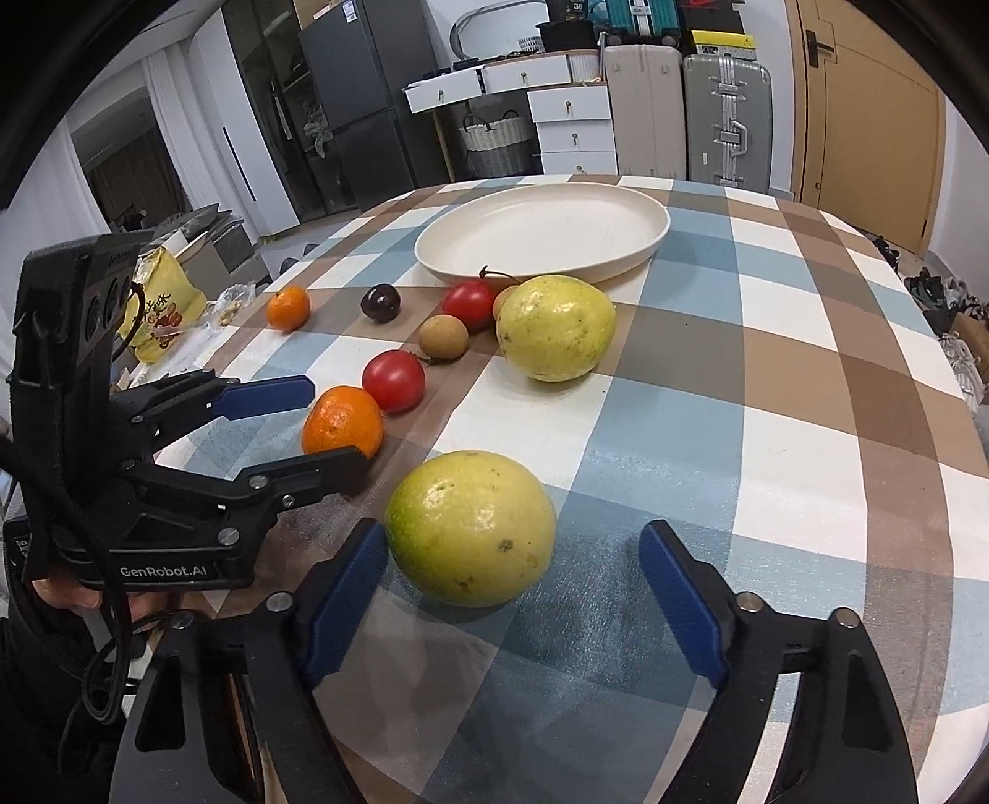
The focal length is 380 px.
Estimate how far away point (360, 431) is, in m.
0.162
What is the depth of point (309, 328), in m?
0.291
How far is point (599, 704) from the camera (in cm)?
10.2
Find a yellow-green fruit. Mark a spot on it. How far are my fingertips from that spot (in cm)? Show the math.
Where the fingertips would meet: pixel (515, 532), depth ≈ 12.9 cm
Yellow-green fruit: pixel (473, 526), depth ≈ 10.1 cm
Ahead = object depth − fingertip depth = 10.1 − 12.9 = -2.8 cm
Right of the fingertips ≈ -1.2 cm
Down from the fingertips ≈ -1.0 cm
Distance = √(ahead² + right² + down²) = √((-2.8)² + (-1.2)² + (-1.0)²) = 3.2 cm
